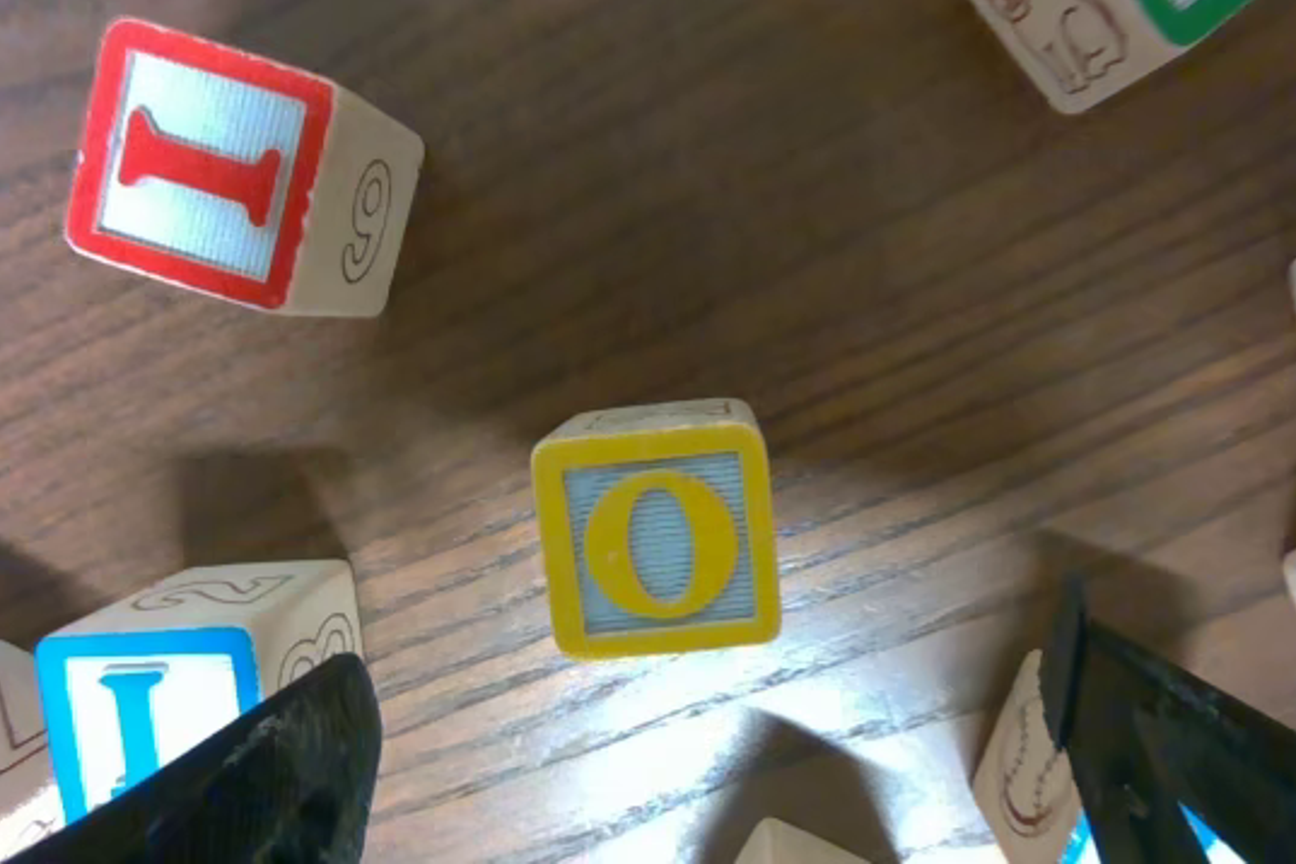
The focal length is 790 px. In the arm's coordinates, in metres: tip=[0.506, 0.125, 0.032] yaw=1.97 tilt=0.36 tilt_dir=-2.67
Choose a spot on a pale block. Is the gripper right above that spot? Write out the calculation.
Pale block: at (165, 662)
Spot straight below the gripper: (703, 617)
Gap right in the image ≈ -0.071 m
Gap up in the image ≈ 0.003 m
Image right, in the arm's axes = (cos(yaw), sin(yaw)) = (cos(1.97), sin(1.97)) = (-0.389, 0.921)
Image up, in the arm's axes = (-sin(yaw), cos(yaw)) = (-0.921, -0.389)
Move = gap right * image right + gap up * image up = -0.071 * (-0.389, 0.921) + 0.003 * (-0.921, -0.389) = (0.025, -0.067) m
Target = tip + move = (0.506, 0.125) + (0.025, -0.067) = (0.531, 0.058) m
Length of the move = sqrt(0.025^2 + (-0.067)^2) = 0.072 m
Lined up (within 0.02 m)? 0.072 >= 0.02, so no
